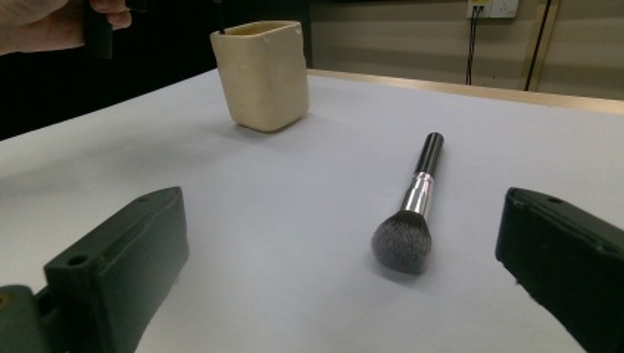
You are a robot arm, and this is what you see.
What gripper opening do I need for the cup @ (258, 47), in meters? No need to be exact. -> 0.10
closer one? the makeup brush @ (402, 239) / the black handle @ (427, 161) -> makeup brush
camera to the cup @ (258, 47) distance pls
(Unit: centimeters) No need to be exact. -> 32
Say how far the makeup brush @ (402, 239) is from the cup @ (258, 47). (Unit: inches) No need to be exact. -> 9
